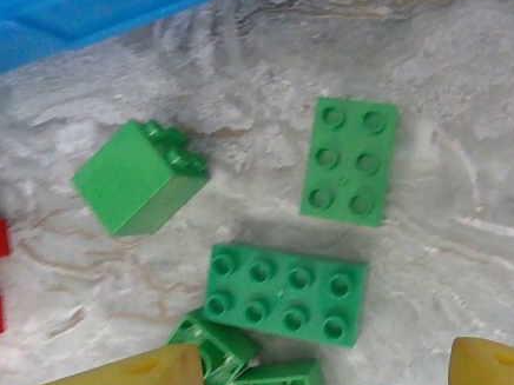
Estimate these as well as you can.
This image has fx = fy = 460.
Quick check: width of the green lego at (139, 179) in cm? Reply in plain English.

Around 5.0 centimetres across.

Planning a pinch grasp on the green brick at (347, 179): how wide is it in cm? Reply in plain English.

It measures about 3.2 centimetres.

Next: overall length of the green brick at (347, 179). Answer in cm. Reply in plain English.

It comes to about 4.7 centimetres.

How far away does the green lego at (139, 179) sit from the point where this was shot in cm? Reply in plain English.

The depth is 18.4 centimetres.

Checking: how far is the green brick at (347, 179) from my camera right now in cm? Reply in plain English.

About 17.8 centimetres.

